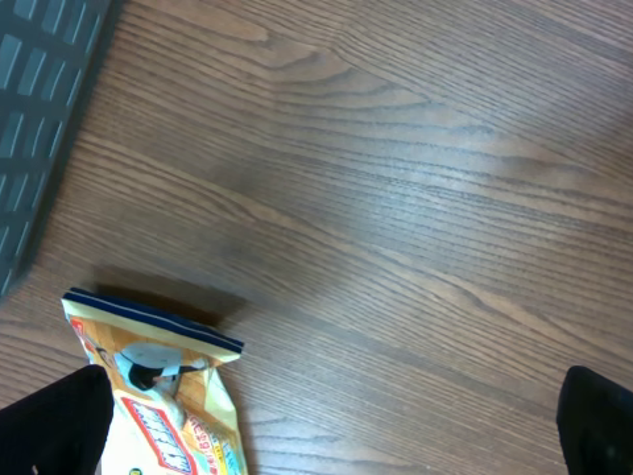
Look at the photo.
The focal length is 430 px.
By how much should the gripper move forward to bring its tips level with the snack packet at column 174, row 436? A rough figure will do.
0.14 m.
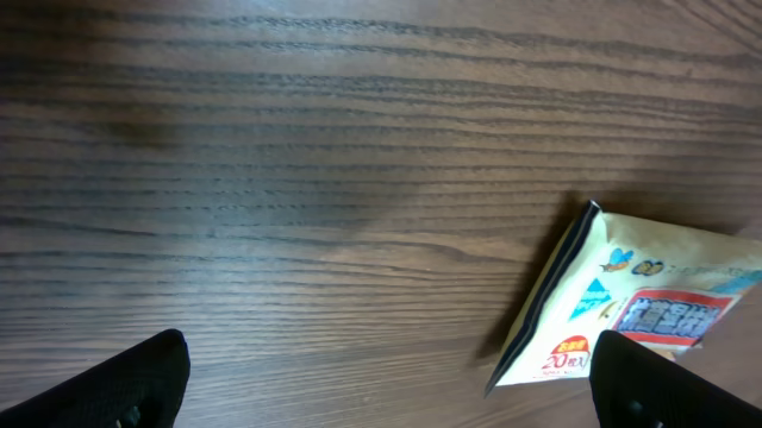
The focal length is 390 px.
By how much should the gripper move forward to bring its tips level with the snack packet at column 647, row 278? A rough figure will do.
0.13 m.
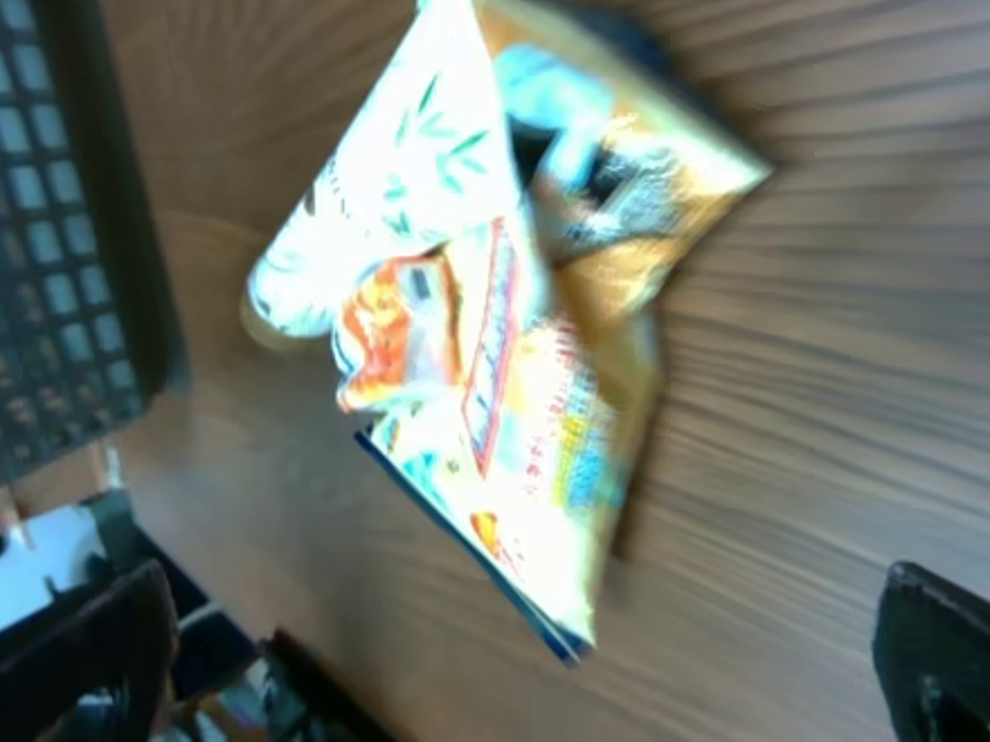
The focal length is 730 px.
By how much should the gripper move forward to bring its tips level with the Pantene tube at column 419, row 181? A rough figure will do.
0.15 m.
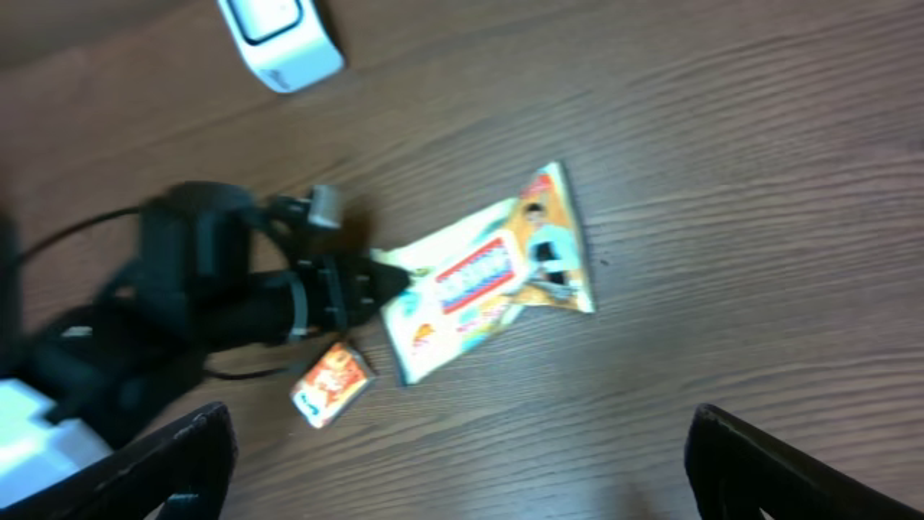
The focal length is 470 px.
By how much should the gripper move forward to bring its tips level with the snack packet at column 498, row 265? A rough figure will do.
0.33 m.
